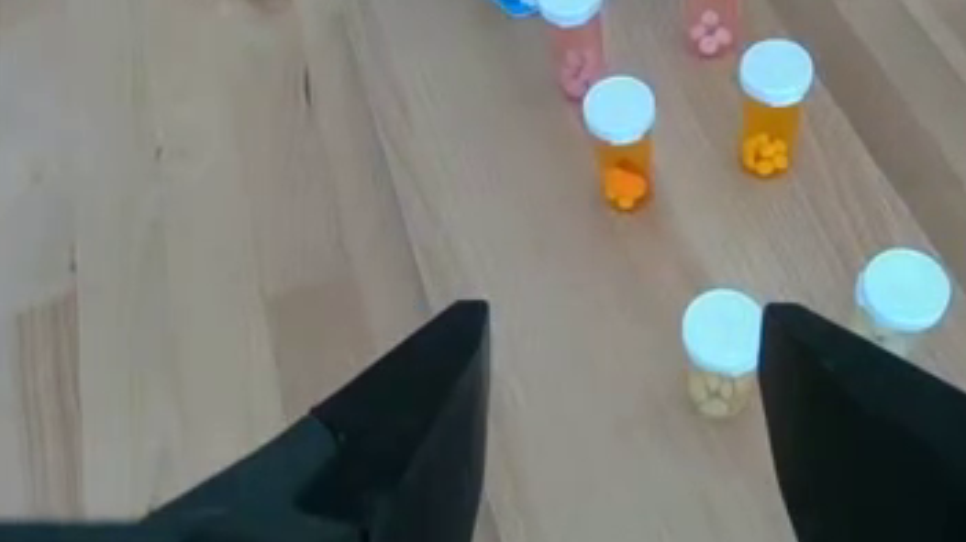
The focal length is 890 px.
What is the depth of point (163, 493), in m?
0.389
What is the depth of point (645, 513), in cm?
31.5
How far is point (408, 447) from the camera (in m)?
0.070
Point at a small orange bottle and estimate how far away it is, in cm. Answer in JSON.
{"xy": [774, 64], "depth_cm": 33.3}
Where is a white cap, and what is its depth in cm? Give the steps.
Pixel: (904, 284)
Edges: (857, 290), (950, 290)
Apparent size = 950 - 857 = 93 px
Physical size ~ 2.9 cm
Distance from the camera = focal length * physical size / apparent size = 890 * 2.9 / 93 = 27.8 cm
